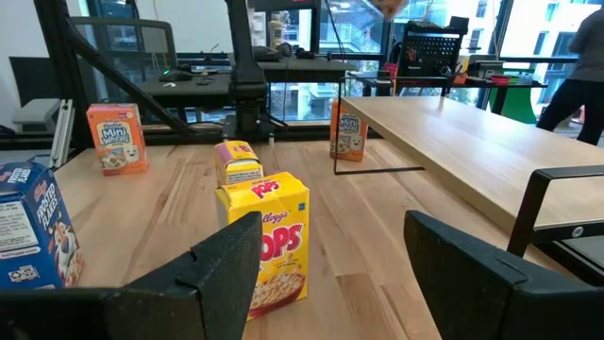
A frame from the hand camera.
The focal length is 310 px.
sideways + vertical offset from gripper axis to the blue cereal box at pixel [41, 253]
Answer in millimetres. Shift 242 mm to the left and 104 mm down.
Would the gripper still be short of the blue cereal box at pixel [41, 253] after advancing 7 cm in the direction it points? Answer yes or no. yes
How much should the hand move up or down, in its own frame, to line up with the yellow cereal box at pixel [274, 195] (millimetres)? It's 52 mm down in the gripper's frame.
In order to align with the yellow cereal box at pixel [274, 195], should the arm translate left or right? Going by the photo, left.
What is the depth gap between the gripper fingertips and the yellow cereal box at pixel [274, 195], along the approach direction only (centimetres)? 13.4 cm from the fingertips.
